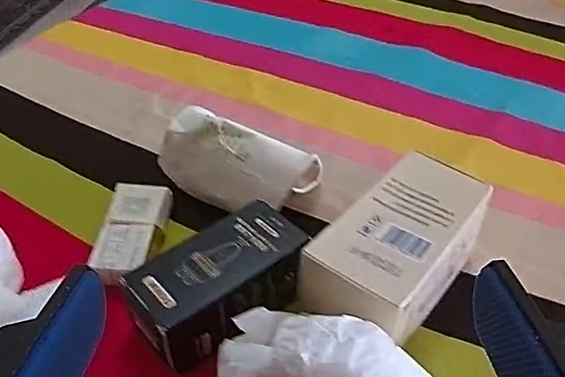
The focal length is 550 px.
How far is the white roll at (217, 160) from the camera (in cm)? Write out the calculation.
True size ≈ 8.7 cm
Endpoints: (163, 139), (299, 194)
Size in the image = √((299 − 163)² + (194 − 139)²) = 147 px
Depth = focal length × true size ÷ size in the image = 550 × 8.7 ÷ 147 = 32.6 cm
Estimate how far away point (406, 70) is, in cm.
46.5
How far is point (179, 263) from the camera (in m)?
0.239
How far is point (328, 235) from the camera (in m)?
0.239
